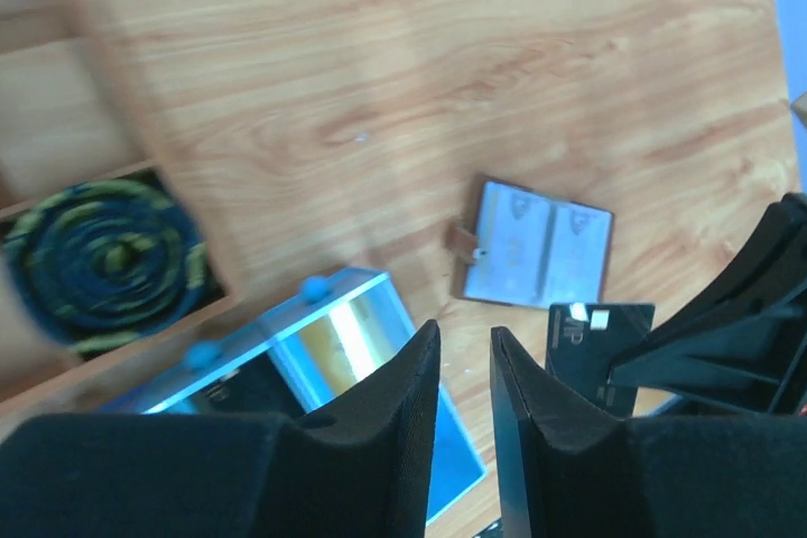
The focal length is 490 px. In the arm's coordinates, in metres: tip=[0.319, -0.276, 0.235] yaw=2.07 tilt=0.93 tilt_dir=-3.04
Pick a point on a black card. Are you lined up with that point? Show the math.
Black card: at (592, 330)
Where the gripper would land if it went straight down: (348, 294)
Offset right in the image ~ 0.105 m
Offset up in the image ~ -0.014 m
Image right, in the arm's axes = (cos(yaw), sin(yaw)) = (cos(2.07), sin(2.07)) = (-0.479, 0.878)
Image up, in the arm's axes = (-sin(yaw), cos(yaw)) = (-0.878, -0.479)
Move = offset right * image right + offset up * image up = 0.105 * (-0.479, 0.878) + (-0.014) * (-0.878, -0.479) = (-0.038, 0.099) m
Target = tip + move = (0.319, -0.276) + (-0.038, 0.099) = (0.281, -0.177) m
Distance to move = sqrt((-0.038)**2 + 0.099**2) = 0.106 m
Lined up (within 0.02 m)? 0.106 >= 0.02, so no
